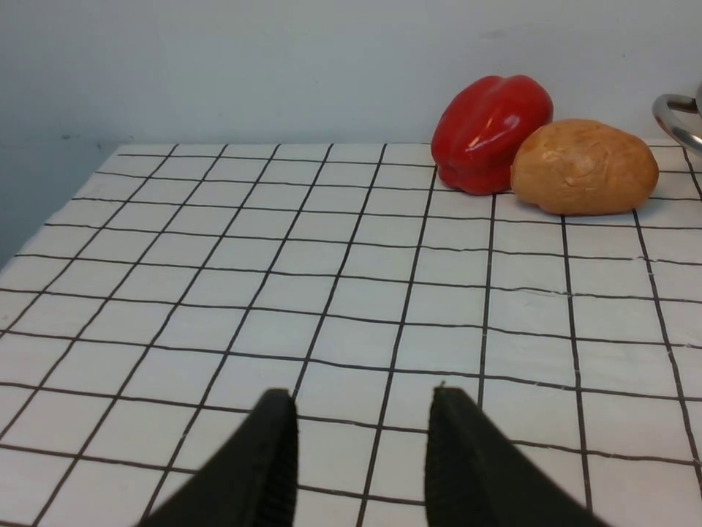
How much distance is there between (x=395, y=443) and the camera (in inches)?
12.00

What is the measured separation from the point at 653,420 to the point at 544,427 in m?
0.051

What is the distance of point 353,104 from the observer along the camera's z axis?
1.845 feet

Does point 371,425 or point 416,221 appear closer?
point 371,425

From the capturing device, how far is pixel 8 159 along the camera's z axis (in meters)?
0.637

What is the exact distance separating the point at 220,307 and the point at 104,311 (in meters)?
0.070

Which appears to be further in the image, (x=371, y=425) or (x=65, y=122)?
(x=65, y=122)

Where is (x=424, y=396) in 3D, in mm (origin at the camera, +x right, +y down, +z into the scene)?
(37, 66, 328)

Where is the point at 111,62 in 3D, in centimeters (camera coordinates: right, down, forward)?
(-20.3, -17.1, 56.5)

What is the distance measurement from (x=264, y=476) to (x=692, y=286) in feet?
1.219

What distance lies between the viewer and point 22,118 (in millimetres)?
608

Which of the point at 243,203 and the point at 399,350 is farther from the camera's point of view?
the point at 243,203

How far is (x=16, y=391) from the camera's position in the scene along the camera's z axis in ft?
1.126

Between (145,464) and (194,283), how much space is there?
0.139 metres

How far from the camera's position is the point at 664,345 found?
13.77 inches

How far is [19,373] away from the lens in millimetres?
355

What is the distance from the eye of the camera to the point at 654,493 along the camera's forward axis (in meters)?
0.277
